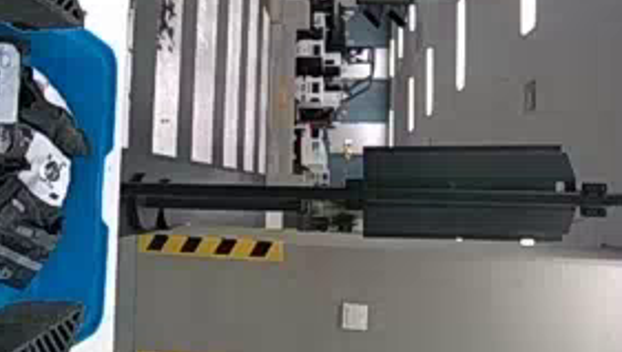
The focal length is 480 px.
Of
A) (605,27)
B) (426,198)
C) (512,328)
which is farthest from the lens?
(605,27)

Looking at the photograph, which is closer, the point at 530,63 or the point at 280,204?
the point at 280,204

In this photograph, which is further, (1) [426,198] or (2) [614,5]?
(2) [614,5]

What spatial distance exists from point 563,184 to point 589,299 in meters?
0.93

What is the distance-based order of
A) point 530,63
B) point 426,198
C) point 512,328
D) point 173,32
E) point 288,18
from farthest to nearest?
point 288,18, point 530,63, point 173,32, point 512,328, point 426,198

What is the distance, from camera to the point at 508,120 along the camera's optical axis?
5.00m

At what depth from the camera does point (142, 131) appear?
2572mm

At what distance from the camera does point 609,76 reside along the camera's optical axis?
3189 mm

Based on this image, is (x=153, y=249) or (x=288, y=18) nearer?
(x=153, y=249)

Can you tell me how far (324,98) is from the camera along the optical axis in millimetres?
9240

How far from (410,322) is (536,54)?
2955mm

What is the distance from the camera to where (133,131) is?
2463mm

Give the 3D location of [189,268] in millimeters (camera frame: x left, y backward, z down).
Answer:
(650, -2510, 492)

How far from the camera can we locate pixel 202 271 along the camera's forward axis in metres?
2.50

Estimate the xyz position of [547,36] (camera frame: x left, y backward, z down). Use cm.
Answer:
(-192.4, -411.7, -115.1)

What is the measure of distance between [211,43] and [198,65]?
0.42m

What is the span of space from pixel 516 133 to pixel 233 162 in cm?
271.2

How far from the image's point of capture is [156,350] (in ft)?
8.18

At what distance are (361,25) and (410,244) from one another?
23.348 feet

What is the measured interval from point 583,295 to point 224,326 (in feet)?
5.66

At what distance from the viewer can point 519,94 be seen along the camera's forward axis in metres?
4.71

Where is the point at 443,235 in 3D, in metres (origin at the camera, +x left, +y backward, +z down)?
(-0.482, -1.841, 0.219)

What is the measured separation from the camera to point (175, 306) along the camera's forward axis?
2.50 m
